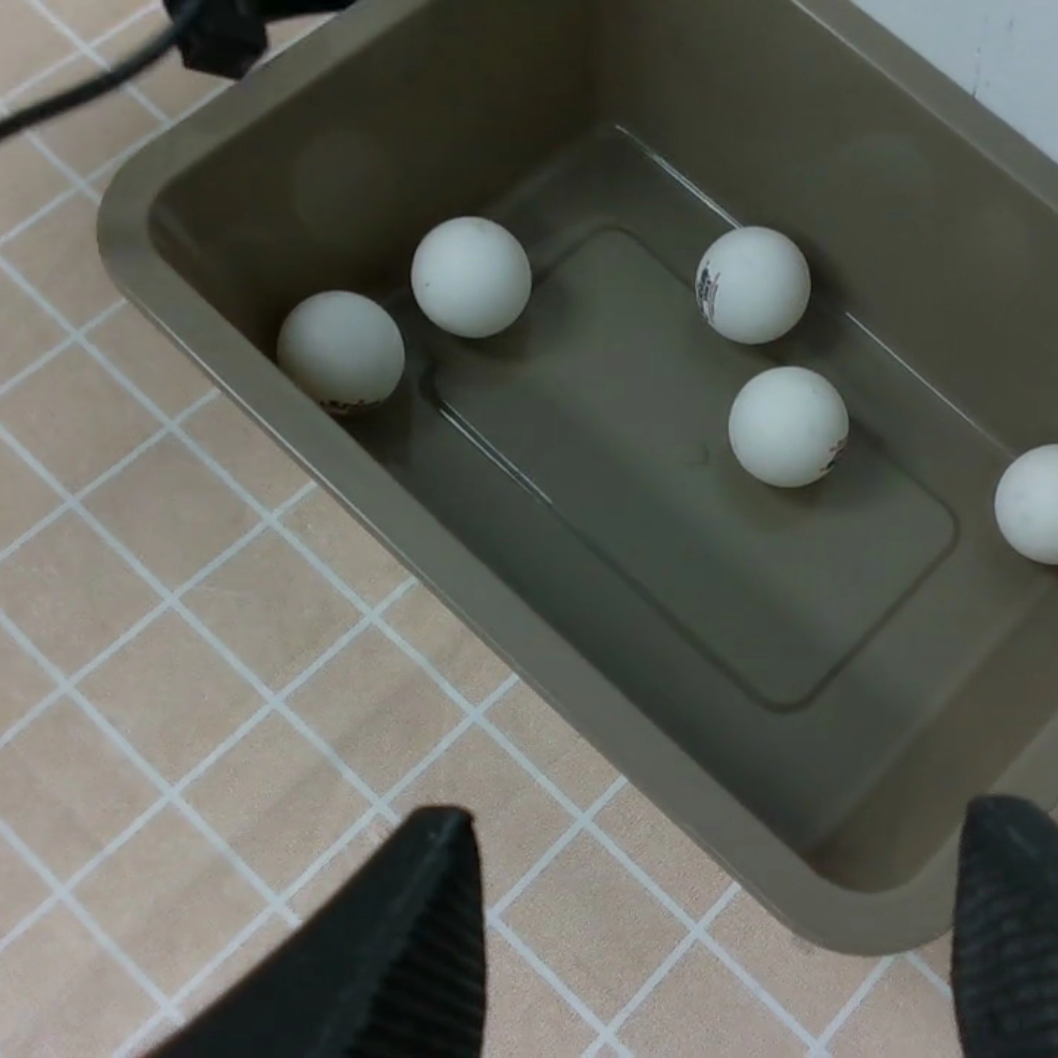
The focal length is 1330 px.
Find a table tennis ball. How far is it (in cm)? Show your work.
Position in the image: (470, 276)
Endpoints: (471, 218), (471, 337)
Span in the image = 337 − 218 = 119 px
True span ≈ 4.0 cm
Depth = focal length × true span ÷ span in the image = 1330 × 4.0 ÷ 119 = 44.7 cm
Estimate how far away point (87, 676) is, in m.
0.412
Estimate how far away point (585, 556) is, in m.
0.444
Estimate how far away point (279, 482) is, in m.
0.444
